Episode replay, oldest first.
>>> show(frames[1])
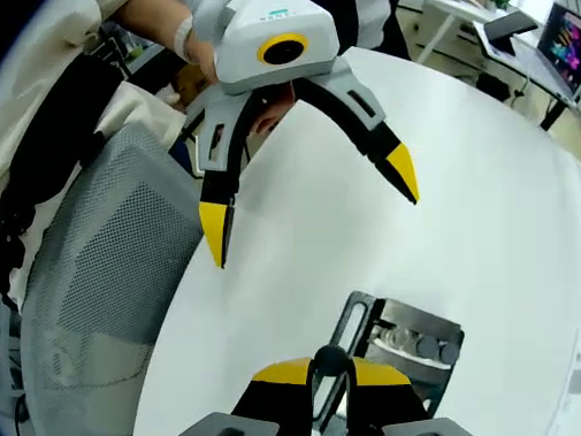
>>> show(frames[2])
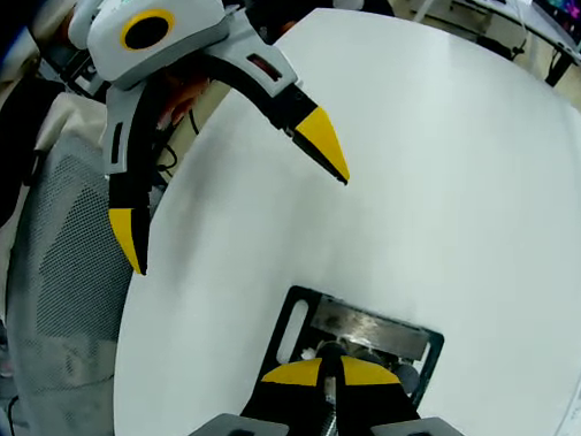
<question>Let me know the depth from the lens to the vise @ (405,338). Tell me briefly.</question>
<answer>The vise @ (405,338) sits about 12.7 cm away.</answer>
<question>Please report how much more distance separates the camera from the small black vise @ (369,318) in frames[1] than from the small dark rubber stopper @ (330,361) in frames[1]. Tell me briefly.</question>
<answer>Estimated 9.5 cm.</answer>
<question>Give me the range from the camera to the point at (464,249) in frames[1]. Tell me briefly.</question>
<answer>Close to 22.9 cm.</answer>
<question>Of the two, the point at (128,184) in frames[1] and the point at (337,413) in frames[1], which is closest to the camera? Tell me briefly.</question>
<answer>The point at (337,413) in frames[1].</answer>
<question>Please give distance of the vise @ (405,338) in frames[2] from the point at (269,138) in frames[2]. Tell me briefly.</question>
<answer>Straight line: 22.3 cm.</answer>
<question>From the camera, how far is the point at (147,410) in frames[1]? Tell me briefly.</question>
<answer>Around 19.2 cm.</answer>
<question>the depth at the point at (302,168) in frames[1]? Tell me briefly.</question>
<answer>It's roughly 30.1 cm from the lens.</answer>
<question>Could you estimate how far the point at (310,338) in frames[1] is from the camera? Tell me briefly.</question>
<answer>I'd estimate 21.4 cm.</answer>
